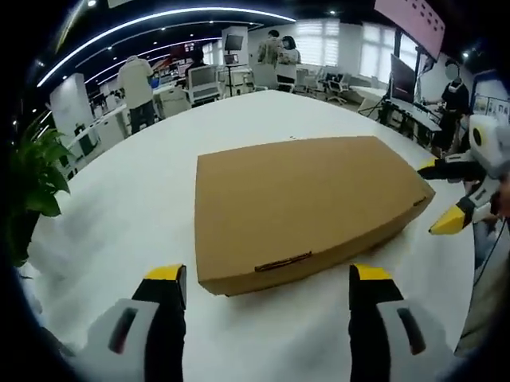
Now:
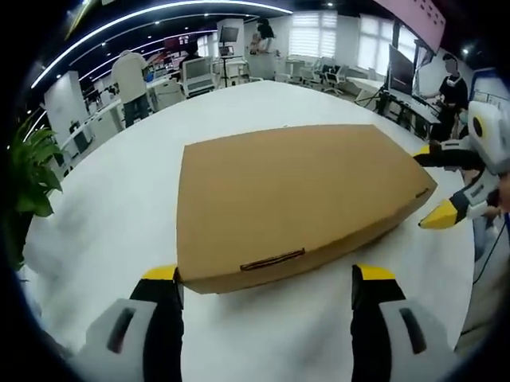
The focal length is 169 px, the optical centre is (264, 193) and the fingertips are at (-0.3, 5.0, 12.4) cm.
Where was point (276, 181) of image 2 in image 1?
[286, 192]
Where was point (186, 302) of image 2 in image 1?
[188, 302]
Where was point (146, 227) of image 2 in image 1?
[154, 231]
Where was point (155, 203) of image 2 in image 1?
[165, 209]
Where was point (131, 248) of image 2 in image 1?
[138, 250]
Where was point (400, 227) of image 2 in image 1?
[401, 233]
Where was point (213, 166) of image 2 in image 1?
[226, 177]
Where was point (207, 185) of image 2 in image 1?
[222, 195]
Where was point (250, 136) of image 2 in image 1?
[260, 149]
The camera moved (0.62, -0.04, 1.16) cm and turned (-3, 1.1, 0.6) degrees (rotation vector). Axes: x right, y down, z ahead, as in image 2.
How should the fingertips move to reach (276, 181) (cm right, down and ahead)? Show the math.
Match in image 1: (286, 192)
Lens distortion: small
With the camera's turn undone = (286, 192) rotated by (3, -1.1, -0.6) degrees = (283, 183)
Parallax in x = 283 − 276 = 7 px, too small to triangulate
Depth ≈ 13.6 cm
Right of the camera = (x − centre x) × depth / focal length = (276 − 264) × 13.6 / 169 = 1.0 cm
Down from the camera = (y − centre y) × depth / focal length = (181 − 193) × 13.6 / 169 = -1.0 cm
Offset = (right, down, depth) − fingertips = (1.0, -1.0, 13.6) − (-0.3, 5.0, 12.4) = (1.3, -6.0, 1.2) cm
If I closed now, would that point be between the fingertips? no
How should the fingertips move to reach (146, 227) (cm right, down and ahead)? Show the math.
Match in image 1: (154, 231)
Lens distortion: too large to triangulate
Depth ≈ 20.8 cm
Right of the camera ≈ -18.2 cm
Down from the camera ≈ 5.1 cm
Offset = (right, down, depth) − fingertips = (-18.2, 5.1, 20.8) − (-0.3, 5.0, 12.4) = (-17.9, 0.1, 8.4) cm
If I closed now, would that point be between the fingertips? no
